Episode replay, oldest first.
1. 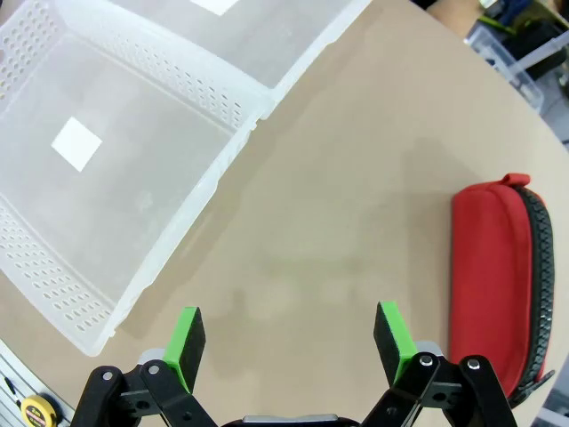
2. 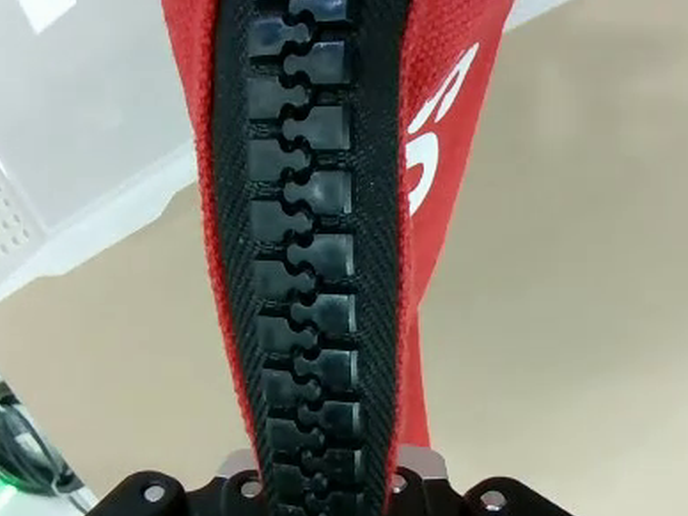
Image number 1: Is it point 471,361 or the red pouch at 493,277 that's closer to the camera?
Point 471,361.
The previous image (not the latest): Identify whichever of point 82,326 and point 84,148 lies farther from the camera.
Point 84,148.
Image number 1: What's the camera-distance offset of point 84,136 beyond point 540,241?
Around 0.058 metres.
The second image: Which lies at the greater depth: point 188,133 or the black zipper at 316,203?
Point 188,133.
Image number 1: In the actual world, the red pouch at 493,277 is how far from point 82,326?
Around 0.326 metres.
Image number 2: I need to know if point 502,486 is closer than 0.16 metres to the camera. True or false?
True.
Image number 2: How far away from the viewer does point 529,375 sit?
Around 0.385 metres.
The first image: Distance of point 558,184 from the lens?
Around 0.325 metres.
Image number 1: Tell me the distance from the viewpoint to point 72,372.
Around 0.236 metres.
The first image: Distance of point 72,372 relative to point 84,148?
Around 0.213 metres.
